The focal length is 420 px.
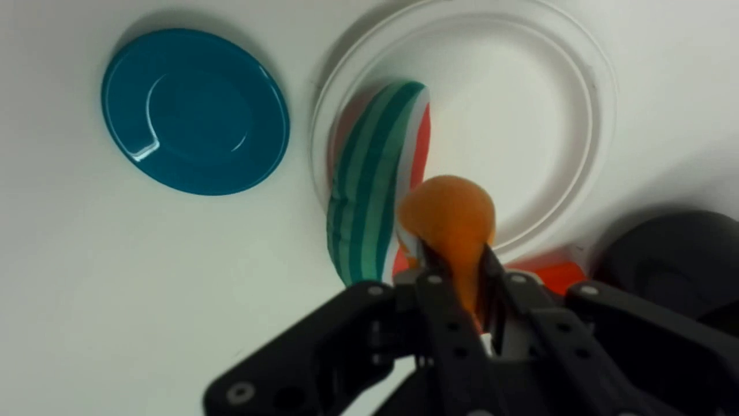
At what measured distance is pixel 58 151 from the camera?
0.833 ft

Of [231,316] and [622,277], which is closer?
[622,277]

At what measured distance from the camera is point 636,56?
24.0 centimetres

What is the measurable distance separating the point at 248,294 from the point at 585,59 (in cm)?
27.7

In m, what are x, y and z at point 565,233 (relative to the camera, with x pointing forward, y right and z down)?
(0.307, 0.141, 0.018)

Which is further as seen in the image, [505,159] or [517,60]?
[505,159]

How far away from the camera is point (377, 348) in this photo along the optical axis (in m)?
0.122

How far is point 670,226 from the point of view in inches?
11.29

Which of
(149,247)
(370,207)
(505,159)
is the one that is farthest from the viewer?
(149,247)

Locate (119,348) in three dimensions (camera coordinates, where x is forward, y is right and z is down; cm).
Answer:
(35.2, -20.9, 11.5)

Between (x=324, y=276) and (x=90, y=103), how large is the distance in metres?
0.184

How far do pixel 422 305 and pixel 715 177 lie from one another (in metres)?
0.284

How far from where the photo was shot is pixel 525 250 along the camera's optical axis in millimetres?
300

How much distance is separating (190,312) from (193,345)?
4.0 centimetres

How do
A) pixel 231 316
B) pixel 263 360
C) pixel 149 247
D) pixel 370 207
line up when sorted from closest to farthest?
pixel 263 360, pixel 370 207, pixel 149 247, pixel 231 316

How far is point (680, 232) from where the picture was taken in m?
0.280

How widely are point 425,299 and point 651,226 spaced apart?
0.251 m

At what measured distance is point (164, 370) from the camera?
0.371 m

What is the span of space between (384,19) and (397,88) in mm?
35

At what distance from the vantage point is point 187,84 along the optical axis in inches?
9.02

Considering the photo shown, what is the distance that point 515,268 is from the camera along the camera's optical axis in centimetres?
31.9

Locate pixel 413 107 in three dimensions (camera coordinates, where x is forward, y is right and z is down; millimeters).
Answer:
(209, 21, -50)
